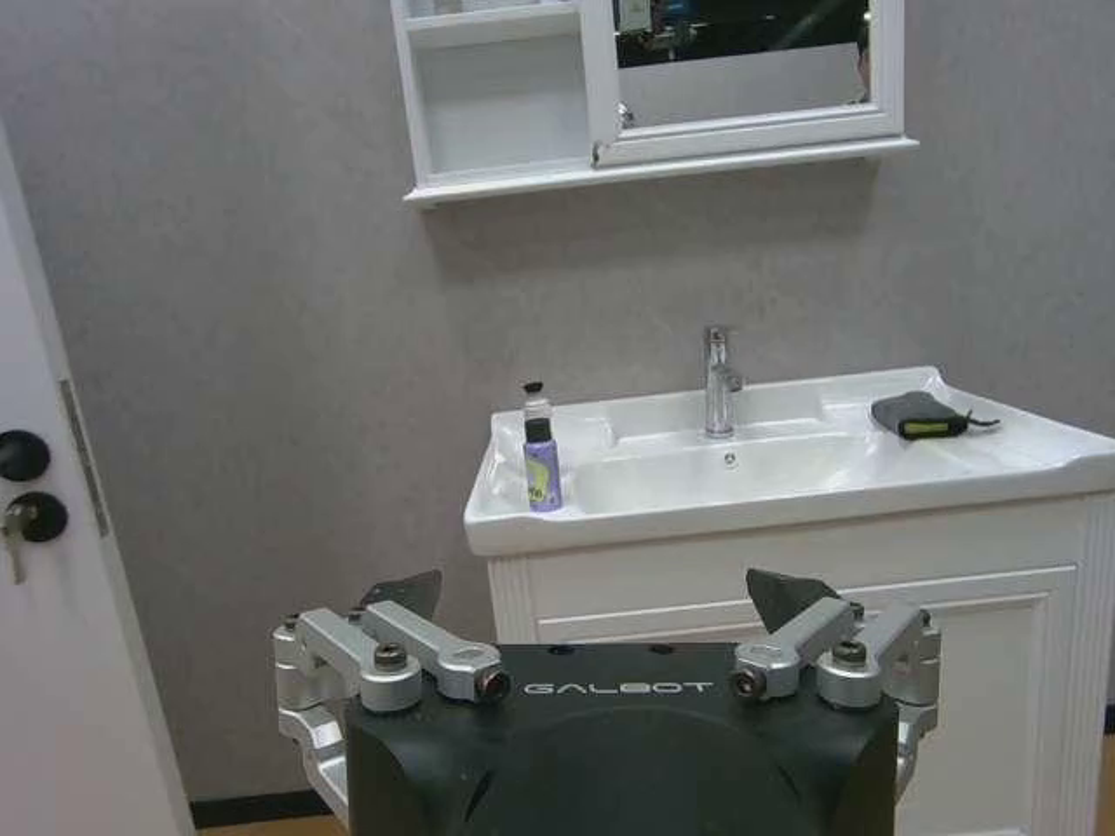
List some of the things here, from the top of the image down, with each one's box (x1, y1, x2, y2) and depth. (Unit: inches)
1. white mirror cabinet: [392, 0, 918, 206]; 43.6 in
2. white door: [0, 125, 193, 836]; 29.0 in
3. silver faucet: [704, 326, 744, 439]; 45.5 in
4. white sink: [465, 367, 1115, 556]; 44.0 in
5. purple bottle: [523, 381, 563, 512]; 35.2 in
6. clear bottle: [523, 381, 552, 421]; 38.8 in
7. dark gray pouch: [871, 390, 1000, 441]; 41.8 in
8. black door knob: [0, 430, 51, 482]; 26.2 in
9. black door knob: [5, 493, 68, 543]; 26.7 in
10. silver key: [0, 503, 38, 585]; 26.1 in
11. white door: [538, 566, 1082, 836]; 35.6 in

